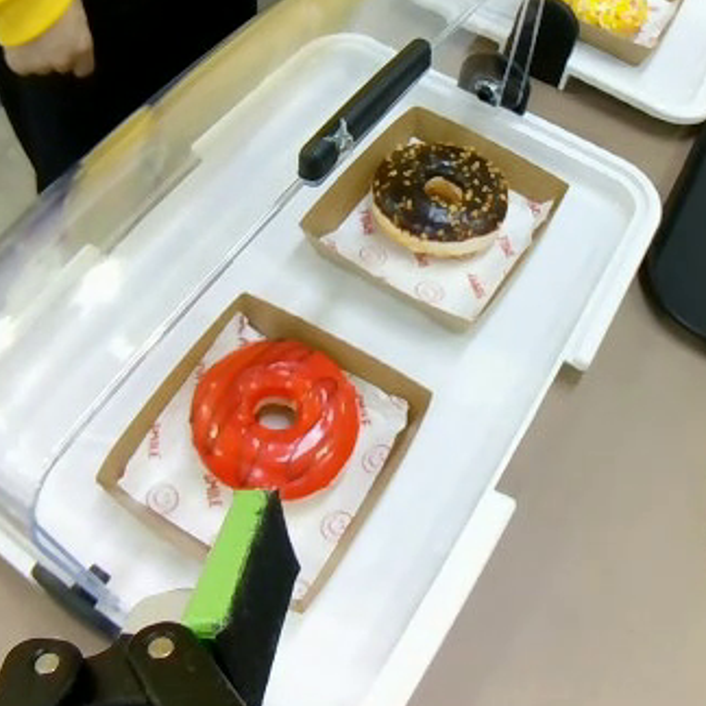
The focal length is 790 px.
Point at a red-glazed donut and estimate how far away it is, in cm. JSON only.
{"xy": [299, 458], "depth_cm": 39.3}
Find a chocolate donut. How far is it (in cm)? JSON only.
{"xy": [439, 197], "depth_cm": 52.4}
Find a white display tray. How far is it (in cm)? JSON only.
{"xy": [351, 654], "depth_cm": 36.6}
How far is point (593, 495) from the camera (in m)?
0.446
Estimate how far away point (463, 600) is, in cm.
37.7
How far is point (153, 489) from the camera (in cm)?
40.1
